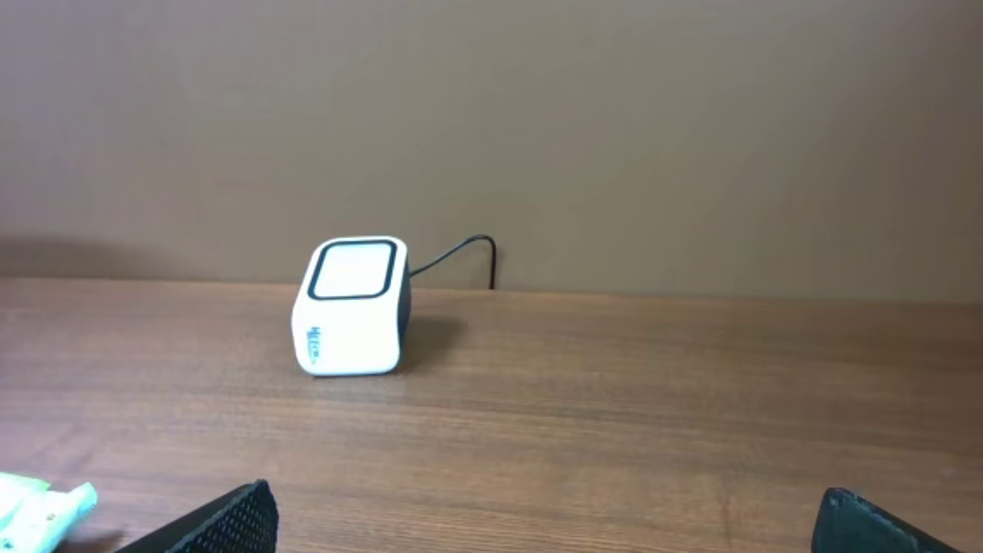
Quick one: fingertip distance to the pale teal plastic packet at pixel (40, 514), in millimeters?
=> ~356 mm.
